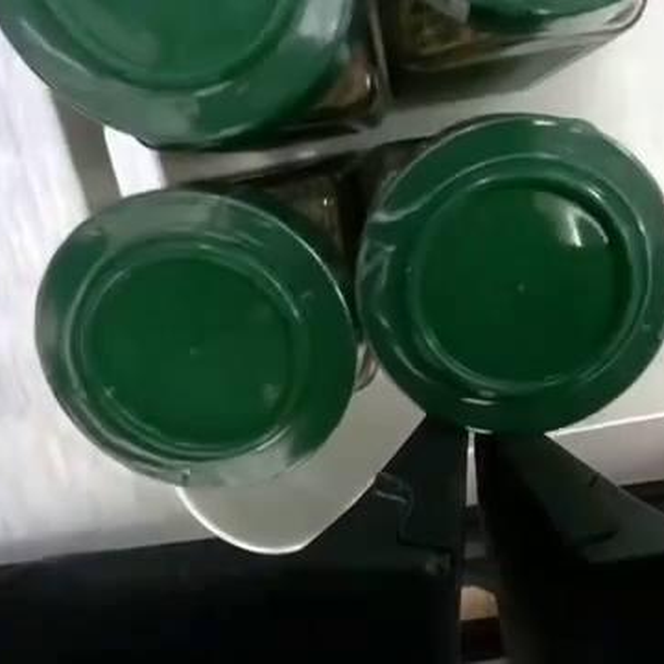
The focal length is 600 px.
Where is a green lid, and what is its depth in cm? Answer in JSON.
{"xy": [473, 410], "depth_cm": 8.5}
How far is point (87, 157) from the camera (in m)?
0.179
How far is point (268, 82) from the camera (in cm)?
6.8
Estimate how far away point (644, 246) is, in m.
0.079
